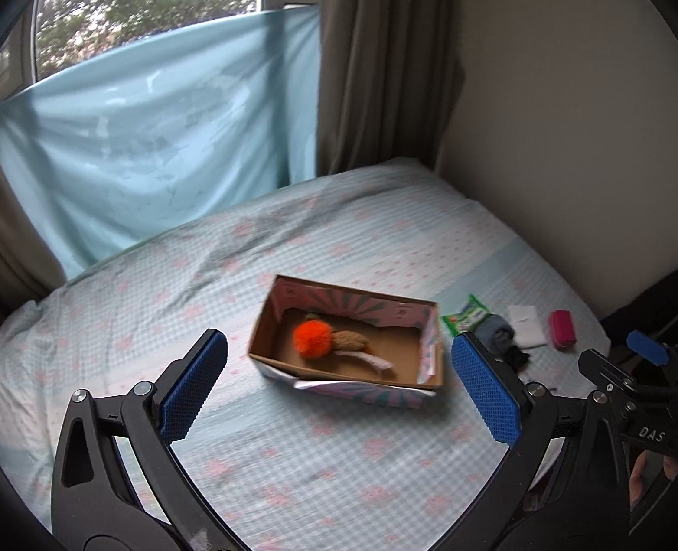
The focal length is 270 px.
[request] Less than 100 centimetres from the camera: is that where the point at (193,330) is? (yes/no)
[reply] yes
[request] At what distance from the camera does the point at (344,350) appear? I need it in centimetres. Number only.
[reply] 49.4
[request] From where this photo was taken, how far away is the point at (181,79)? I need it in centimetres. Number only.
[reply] 56.4
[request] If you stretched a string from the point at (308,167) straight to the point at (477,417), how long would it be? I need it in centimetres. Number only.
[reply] 103.7
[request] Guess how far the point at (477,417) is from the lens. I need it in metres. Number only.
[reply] 0.425
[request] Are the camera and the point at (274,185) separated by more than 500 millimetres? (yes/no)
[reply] yes
